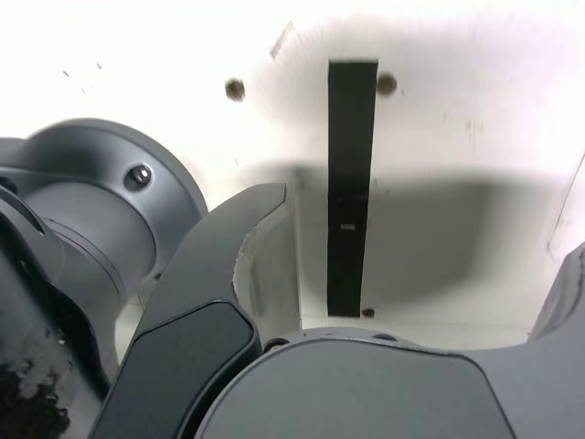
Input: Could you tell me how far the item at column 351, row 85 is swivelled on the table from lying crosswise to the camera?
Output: roughly 87°
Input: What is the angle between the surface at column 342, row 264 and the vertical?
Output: roughly 90°
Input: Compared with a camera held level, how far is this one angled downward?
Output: roughly 57°
